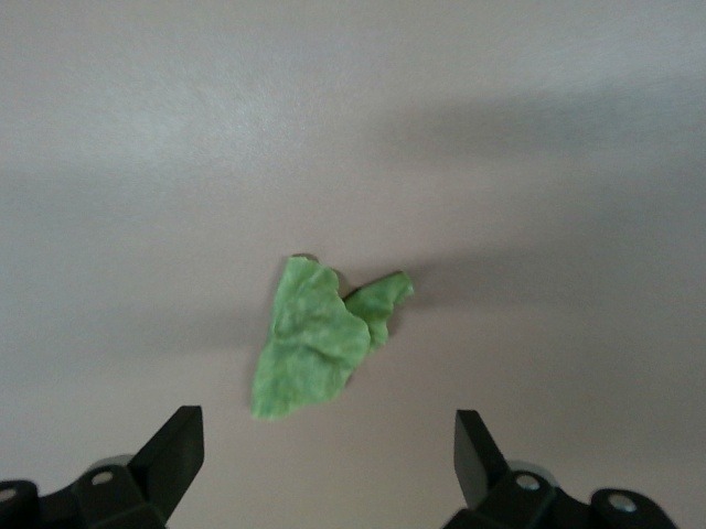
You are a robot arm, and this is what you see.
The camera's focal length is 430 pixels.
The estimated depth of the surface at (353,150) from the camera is 0.249 m.
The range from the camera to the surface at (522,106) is 0.238 m.
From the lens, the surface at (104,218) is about 0.267 m away.
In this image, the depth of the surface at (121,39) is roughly 0.234 m.
